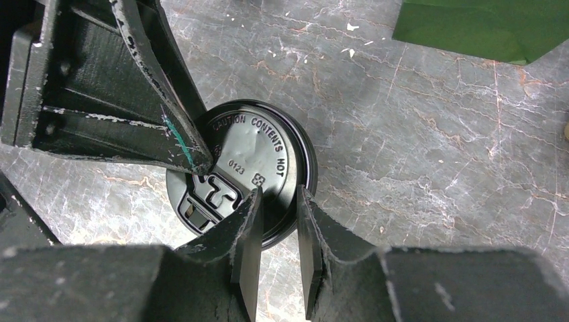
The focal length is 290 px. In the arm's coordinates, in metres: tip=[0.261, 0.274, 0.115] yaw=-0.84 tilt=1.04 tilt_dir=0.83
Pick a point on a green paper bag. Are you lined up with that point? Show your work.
Green paper bag: pixel (502, 30)
Where the gripper would land, going straight down: (281, 194)
Offset right in the image ≈ 0.148 m
Offset up in the image ≈ 0.116 m
Image right, in the arm's axes = (cos(yaw), sin(yaw)) = (cos(-0.84), sin(-0.84)) = (0.667, -0.745)
Image up, in the arm's axes = (-sin(yaw), cos(yaw)) = (0.745, 0.667)
Move = offset right * image right + offset up * image up = 0.148 * (0.667, -0.745) + 0.116 * (0.745, 0.667) = (0.185, -0.033) m
New position = tip + move = (0.261, 0.274) + (0.185, -0.033) = (0.446, 0.241) m
Length of the move = sqrt(0.185^2 + (-0.033)^2) = 0.188 m
Lined up (within 0.02 m)? 0.188 >= 0.02, so no
